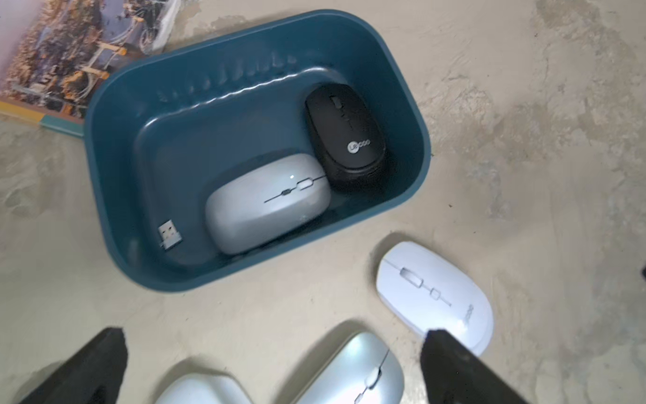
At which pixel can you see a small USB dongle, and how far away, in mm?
(171, 235), 250 mm

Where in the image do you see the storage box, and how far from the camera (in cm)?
(403,85), 25.7 cm

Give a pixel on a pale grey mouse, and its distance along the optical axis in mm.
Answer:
(265, 203), 250 mm

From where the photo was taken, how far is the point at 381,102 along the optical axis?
0.943 ft

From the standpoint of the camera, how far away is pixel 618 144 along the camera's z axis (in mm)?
360

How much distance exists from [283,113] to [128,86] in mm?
133

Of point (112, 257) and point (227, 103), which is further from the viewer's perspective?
point (227, 103)

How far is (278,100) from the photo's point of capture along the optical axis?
0.950ft

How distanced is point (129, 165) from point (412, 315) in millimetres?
252

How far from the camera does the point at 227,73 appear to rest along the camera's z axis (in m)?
0.26

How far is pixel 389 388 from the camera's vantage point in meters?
0.26

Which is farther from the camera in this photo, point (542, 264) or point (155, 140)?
point (542, 264)

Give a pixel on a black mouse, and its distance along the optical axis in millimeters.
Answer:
[343, 134], 275 millimeters

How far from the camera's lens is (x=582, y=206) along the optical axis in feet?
1.11

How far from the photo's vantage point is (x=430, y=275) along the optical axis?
0.903ft

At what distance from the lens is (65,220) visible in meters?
0.24

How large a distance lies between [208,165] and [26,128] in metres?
0.17

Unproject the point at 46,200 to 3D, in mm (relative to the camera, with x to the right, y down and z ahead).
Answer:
(-234, 0, 239)

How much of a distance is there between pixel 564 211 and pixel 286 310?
0.897ft

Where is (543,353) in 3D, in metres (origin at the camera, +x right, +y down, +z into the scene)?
(0.179, 0.114, 0.307)
